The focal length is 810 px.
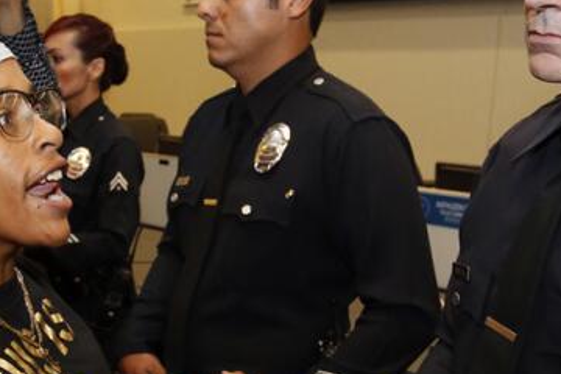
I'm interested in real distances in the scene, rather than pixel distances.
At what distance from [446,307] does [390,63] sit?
4.10 m

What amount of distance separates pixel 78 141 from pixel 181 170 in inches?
28.6

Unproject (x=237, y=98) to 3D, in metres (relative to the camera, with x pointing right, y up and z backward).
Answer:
(-0.11, 0.21, -1.97)

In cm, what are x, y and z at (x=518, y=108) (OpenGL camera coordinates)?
(126, 41, -472)

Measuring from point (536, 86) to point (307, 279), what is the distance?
3208mm

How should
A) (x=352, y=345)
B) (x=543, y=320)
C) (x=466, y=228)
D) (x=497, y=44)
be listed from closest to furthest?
(x=543, y=320), (x=466, y=228), (x=352, y=345), (x=497, y=44)

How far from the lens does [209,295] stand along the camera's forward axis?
1.77 meters

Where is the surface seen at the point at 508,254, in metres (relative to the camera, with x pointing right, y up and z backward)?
(0.31, -0.10, -1.18)

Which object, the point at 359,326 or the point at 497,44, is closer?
the point at 359,326

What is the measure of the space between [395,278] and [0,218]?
849mm

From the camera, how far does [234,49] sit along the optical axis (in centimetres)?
189

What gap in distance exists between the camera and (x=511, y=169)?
1314 millimetres

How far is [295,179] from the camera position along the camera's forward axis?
173 centimetres

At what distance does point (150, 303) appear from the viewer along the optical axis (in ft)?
6.42

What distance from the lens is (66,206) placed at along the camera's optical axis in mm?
1169

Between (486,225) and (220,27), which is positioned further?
(220,27)

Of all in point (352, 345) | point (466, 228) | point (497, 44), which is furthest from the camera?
point (497, 44)

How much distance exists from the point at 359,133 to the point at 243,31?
367 millimetres

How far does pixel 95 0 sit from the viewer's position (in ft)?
25.1

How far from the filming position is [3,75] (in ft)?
3.67

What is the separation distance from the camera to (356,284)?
178 cm

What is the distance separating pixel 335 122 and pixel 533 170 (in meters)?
0.56

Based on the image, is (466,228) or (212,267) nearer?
(466,228)
